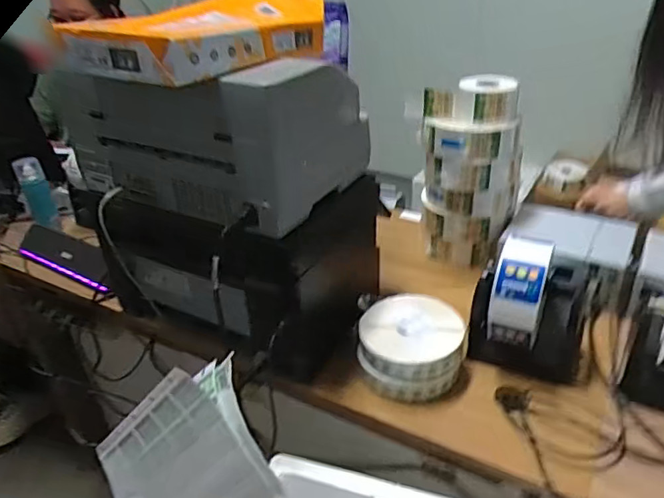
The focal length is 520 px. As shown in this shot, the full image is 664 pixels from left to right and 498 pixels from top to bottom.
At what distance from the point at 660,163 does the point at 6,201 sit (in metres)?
1.661

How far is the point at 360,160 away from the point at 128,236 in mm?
367

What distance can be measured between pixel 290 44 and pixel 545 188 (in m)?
1.696

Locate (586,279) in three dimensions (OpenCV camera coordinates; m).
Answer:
(0.438, 0.053, 0.878)

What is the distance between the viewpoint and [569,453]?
2.149 feet

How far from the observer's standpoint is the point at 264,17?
747 millimetres

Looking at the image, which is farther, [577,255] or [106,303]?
[106,303]

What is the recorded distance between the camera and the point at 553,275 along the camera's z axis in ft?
2.916

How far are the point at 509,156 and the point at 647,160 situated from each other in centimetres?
42.8

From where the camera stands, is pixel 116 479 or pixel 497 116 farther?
pixel 497 116

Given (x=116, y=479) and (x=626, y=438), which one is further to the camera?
(x=626, y=438)

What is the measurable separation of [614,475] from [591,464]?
2.9cm

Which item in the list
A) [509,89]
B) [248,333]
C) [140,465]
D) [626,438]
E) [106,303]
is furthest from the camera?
[106,303]

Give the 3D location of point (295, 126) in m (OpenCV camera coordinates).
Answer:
(-0.046, -0.155, 0.667)

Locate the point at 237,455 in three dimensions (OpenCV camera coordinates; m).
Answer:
(-0.062, 0.136, 0.349)

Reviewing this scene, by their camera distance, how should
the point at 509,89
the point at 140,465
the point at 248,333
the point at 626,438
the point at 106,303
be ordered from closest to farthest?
1. the point at 140,465
2. the point at 626,438
3. the point at 248,333
4. the point at 509,89
5. the point at 106,303

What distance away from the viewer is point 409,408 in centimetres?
75.9

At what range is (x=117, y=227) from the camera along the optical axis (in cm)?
80.8

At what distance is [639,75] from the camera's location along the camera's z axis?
3.331 feet

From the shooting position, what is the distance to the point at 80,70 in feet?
2.299

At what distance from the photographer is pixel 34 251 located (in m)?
1.257

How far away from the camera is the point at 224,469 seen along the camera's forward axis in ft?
1.164

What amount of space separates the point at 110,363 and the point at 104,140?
0.522 meters
